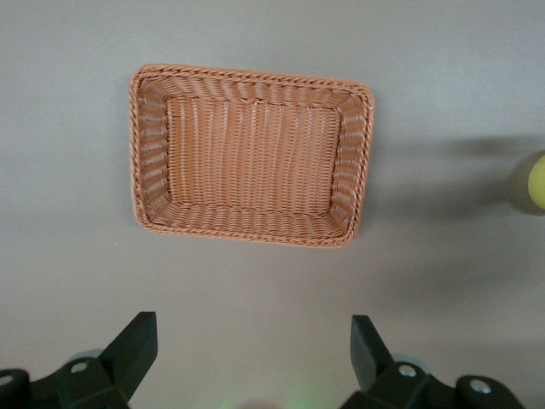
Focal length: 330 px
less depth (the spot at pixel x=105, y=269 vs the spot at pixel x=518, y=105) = the spot at pixel x=518, y=105
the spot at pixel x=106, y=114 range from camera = 52.6 cm
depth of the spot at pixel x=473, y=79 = 50.5 cm
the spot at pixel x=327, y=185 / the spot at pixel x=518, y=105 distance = 32.3 cm
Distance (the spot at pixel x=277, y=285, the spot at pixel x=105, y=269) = 31.2 cm
